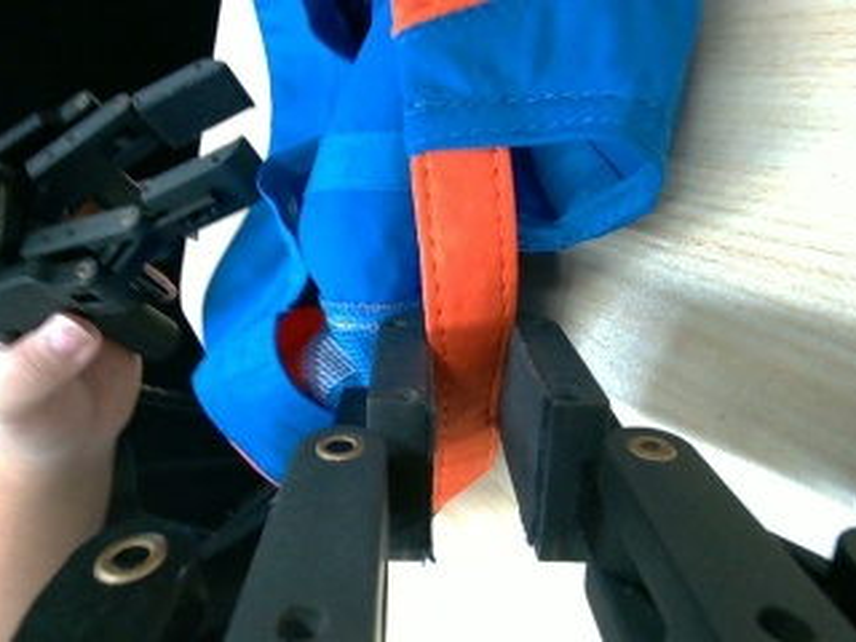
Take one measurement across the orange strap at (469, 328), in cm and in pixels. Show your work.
True size ≈ 1.4 cm
Endpoints: (426, 332), (512, 326)
Apparent size = √((512 - 426)² + (332 - 326)²) = 86 px
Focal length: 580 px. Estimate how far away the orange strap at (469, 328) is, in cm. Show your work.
Distance from the camera = focal length × true size / apparent size = 580 × 1.4 / 86 = 9.4 cm
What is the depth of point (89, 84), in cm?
88.8
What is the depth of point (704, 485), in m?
0.063
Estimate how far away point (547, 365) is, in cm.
8.2
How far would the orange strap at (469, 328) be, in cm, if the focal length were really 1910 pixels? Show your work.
Distance from the camera = focal length × true size / apparent size = 1910 × 1.4 / 86 = 31.1 cm
